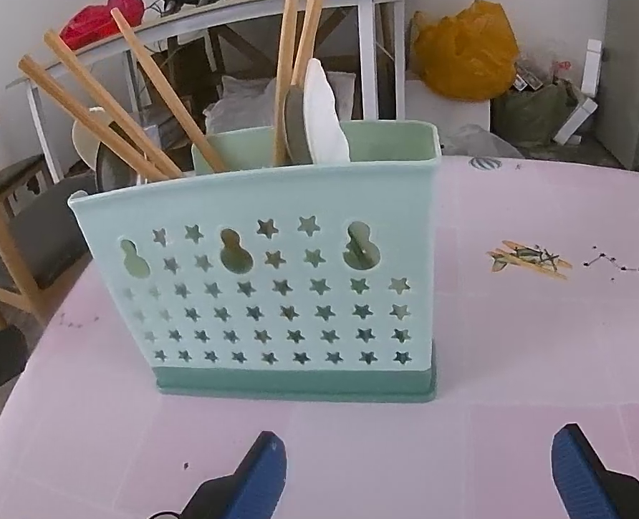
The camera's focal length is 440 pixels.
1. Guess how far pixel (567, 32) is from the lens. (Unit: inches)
It's roughly 65.0 in from the lens.
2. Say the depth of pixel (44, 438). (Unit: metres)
That's 0.256 m.
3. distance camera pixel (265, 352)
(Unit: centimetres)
About 24.1 cm.
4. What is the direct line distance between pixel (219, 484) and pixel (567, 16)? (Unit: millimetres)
approx 2259 mm
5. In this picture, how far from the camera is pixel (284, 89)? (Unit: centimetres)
The camera is 20.7 cm from pixel (284, 89).
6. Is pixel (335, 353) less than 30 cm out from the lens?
yes
